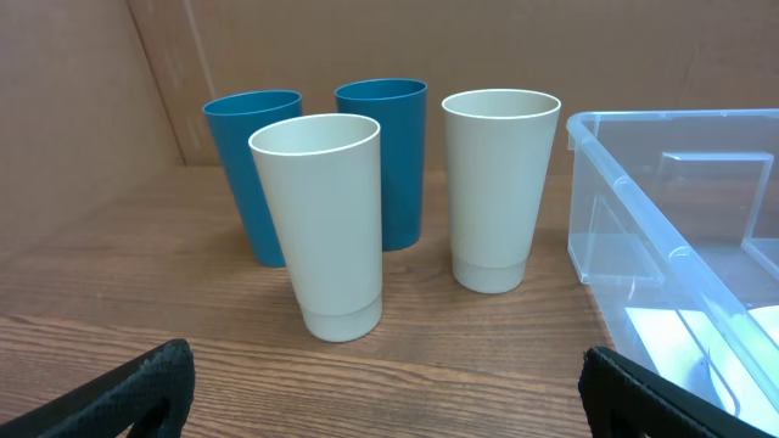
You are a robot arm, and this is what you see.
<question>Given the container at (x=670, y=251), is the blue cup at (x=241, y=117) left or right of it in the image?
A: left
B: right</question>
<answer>A: left</answer>
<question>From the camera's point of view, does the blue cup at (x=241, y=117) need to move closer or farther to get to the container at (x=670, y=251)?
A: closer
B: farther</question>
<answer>A: closer</answer>
